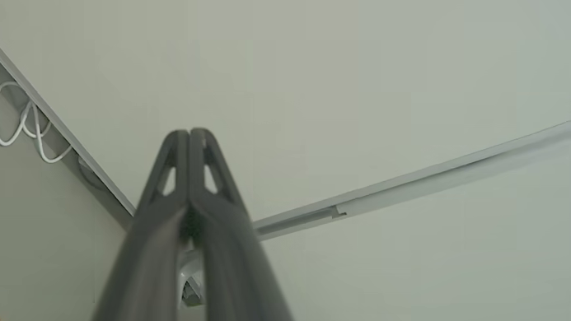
Q1. Can you tell how far the surface at (x=259, y=53) is from the camera, in cm? Just the number.
A1. 69.0

Q2. Compute the depth of the surface at (x=164, y=118) in camera coordinates. In cm, please. Just the number.
A2. 74.9

Q3. Find the depth of the surface at (x=326, y=253). In cm, please. Just the number.
A3. 105.2

Q4. From this vantage point, how far off is the surface at (x=536, y=169), in cm? Just the number.
A4. 93.6

